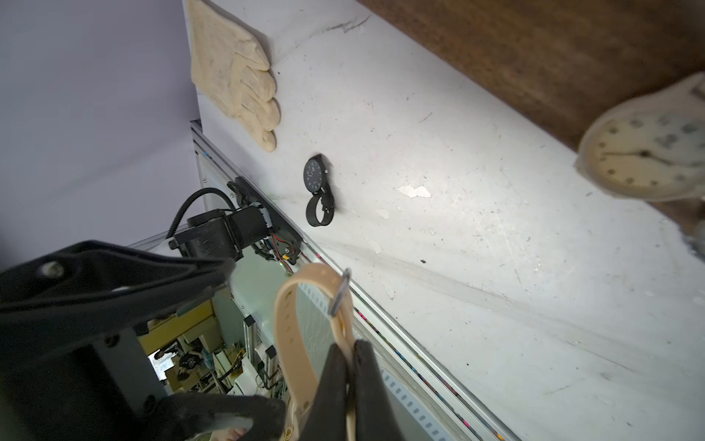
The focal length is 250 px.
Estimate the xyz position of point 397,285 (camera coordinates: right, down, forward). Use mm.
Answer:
(60, 79, 301)

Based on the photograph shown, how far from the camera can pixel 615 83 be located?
8.0 centimetres

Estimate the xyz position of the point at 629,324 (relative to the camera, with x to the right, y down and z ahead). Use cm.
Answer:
(18.9, 6.8, 16.5)

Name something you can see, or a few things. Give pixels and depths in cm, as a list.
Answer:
- black watch (318,192): 31.5 cm
- cream glove (235,72): 35.9 cm

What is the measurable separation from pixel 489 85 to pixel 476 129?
3.42 inches

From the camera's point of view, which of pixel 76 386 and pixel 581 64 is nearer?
pixel 581 64

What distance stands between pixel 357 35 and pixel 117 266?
23.5cm

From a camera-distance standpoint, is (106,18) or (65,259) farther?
(106,18)

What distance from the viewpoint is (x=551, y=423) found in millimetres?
228

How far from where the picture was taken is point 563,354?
200 mm

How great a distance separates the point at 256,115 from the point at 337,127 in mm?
149

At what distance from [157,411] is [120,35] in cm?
56.2

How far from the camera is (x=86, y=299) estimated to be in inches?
3.13

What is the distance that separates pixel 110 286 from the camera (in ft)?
0.360

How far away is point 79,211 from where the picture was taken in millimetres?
517

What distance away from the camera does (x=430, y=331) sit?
0.290m

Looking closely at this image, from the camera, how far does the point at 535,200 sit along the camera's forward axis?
0.579 ft

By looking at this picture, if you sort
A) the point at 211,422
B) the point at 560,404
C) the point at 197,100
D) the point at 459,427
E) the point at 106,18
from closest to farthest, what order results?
the point at 211,422 → the point at 560,404 → the point at 459,427 → the point at 106,18 → the point at 197,100
